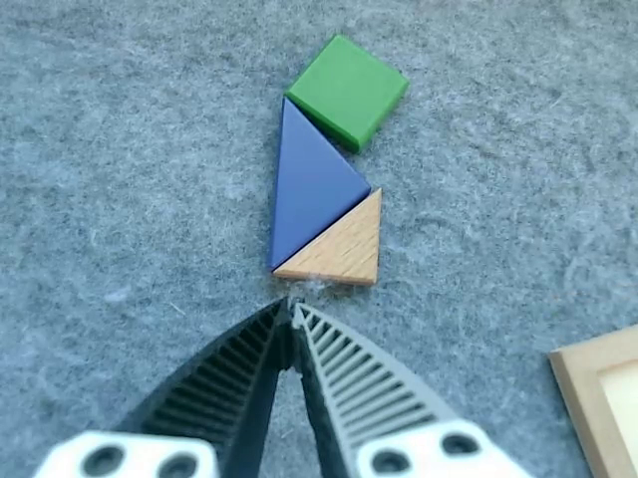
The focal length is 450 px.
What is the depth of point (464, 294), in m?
0.151
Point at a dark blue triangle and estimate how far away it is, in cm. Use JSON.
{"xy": [310, 189], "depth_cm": 15.0}
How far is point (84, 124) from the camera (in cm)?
15.5
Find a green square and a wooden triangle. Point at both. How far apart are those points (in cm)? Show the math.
Green square: pixel (348, 92), depth: about 16.0 cm
Wooden triangle: pixel (343, 249), depth: about 14.6 cm
Gap in the image plane: about 5.5 cm
Depth gap = 16.0 - 14.6 = 1.4 cm
Distance = sqrt(gap in the image plane^2 + depth gap^2) = sqrt(5.5^2 + 1.4^2) = 5.7 cm
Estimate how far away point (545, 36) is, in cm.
18.3
